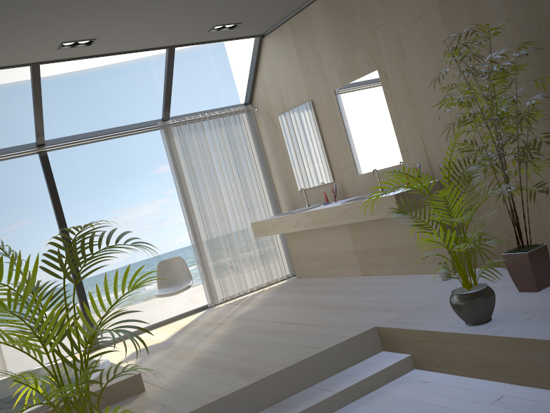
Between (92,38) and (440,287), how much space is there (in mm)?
3567

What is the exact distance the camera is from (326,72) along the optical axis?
6100mm

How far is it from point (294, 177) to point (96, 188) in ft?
34.7

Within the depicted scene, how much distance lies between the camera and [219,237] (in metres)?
6.86

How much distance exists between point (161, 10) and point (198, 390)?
10.0ft

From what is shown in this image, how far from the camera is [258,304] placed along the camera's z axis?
6.23 m

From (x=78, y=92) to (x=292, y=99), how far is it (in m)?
11.3

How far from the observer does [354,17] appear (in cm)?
558

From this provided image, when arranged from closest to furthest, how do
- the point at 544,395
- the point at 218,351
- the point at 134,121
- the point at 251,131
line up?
the point at 544,395 < the point at 218,351 < the point at 251,131 < the point at 134,121

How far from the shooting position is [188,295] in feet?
55.6

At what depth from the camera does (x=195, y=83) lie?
56.5 ft

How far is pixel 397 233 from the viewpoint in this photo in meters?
5.63

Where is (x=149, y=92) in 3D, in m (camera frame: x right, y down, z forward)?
(-3.46, -3.15, 16.91)

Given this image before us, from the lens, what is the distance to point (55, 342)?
2439 millimetres

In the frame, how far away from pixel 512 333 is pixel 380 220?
2.51 m

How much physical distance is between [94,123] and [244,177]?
414 inches

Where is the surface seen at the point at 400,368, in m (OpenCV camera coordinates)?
(0.78, 1.01, 3.93)

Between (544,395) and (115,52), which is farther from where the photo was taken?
(115,52)

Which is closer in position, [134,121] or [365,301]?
[365,301]

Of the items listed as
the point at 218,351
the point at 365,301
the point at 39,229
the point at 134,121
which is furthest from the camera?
the point at 134,121

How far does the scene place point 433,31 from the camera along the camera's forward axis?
4.89 metres

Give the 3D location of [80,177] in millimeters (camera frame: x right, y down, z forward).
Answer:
(-5127, -778, 16239)
